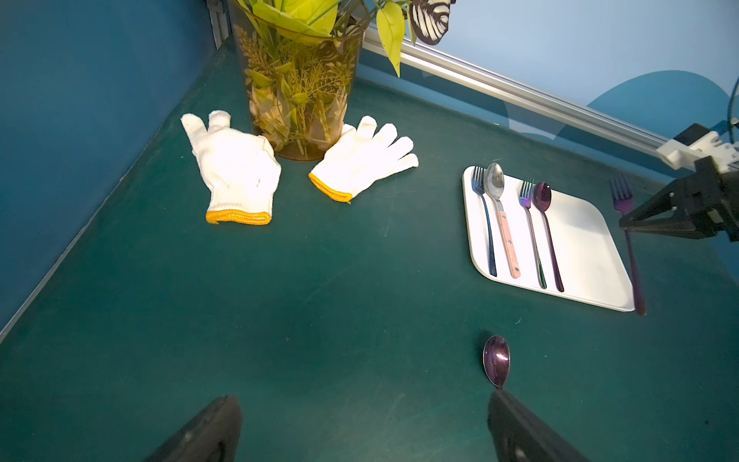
Tell me how far the end effector's fingertips are from the loose purple spoon located at (495,362). No need to be exact.
Answer:
About 11 inches straight-line.
